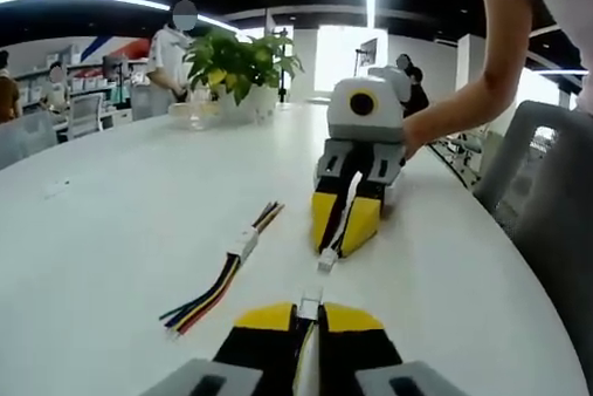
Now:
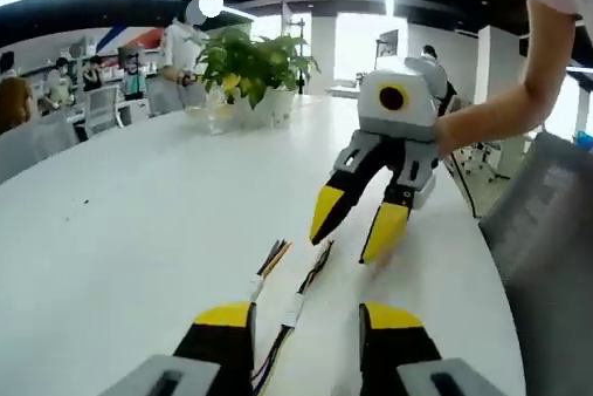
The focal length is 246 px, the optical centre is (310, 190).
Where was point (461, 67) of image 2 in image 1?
[440, 75]
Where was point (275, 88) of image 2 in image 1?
[259, 86]
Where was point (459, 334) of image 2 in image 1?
[474, 284]
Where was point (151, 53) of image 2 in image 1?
[134, 64]
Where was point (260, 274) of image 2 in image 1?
[250, 231]
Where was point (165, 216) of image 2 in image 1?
[149, 189]
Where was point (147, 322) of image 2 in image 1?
[121, 281]
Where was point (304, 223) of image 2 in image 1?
[294, 192]
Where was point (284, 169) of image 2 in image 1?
[271, 153]
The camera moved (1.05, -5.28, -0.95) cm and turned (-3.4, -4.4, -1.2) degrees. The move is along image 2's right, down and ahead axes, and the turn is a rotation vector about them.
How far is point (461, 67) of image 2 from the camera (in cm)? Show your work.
In image 1: (440, 75)
Lens distortion: too large to triangulate
Estimated depth ≈ 401.3 cm
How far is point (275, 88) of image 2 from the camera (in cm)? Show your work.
In image 1: (259, 86)
Lens distortion: too large to triangulate
Estimated depth ≈ 70.0 cm
